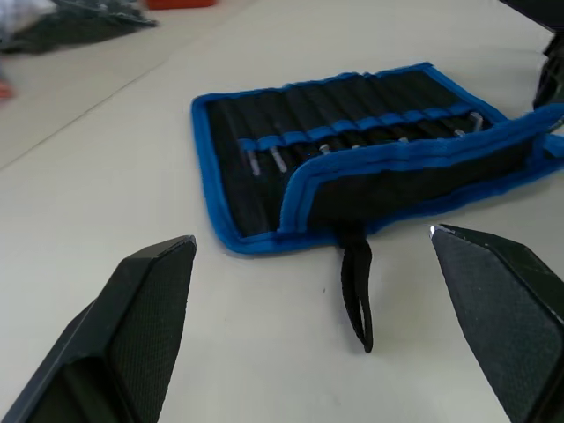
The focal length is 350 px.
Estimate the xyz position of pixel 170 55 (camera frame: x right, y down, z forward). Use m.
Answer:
(-0.127, -0.177, 0.392)

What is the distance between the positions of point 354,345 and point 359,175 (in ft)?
0.240

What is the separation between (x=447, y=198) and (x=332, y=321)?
9.8 cm

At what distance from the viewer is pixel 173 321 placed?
0.081 metres

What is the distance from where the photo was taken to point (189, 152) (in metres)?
0.242

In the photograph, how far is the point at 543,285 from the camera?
0.064 m

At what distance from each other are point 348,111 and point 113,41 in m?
0.352

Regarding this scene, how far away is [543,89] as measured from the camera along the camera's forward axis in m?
0.226

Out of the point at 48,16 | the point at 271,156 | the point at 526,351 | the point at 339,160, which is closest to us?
the point at 526,351

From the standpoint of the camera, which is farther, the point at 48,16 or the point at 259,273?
the point at 48,16

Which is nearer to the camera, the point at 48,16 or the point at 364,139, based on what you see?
the point at 364,139

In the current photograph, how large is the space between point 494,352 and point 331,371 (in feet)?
0.258

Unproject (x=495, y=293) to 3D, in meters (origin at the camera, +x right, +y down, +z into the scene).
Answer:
(0.044, 0.017, 0.072)

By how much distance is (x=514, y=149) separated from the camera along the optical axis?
0.576 ft

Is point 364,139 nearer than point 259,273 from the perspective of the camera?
No

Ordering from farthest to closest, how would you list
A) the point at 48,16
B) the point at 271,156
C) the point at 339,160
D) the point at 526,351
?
the point at 48,16 → the point at 271,156 → the point at 339,160 → the point at 526,351

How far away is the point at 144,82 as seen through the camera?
13.38 inches

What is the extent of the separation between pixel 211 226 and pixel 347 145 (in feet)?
0.342

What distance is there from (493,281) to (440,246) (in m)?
0.025

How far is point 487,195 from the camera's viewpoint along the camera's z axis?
199mm

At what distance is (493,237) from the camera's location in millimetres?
81

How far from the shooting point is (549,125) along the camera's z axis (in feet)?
0.547

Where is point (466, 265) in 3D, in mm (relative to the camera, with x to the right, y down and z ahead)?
(45, 13, 83)
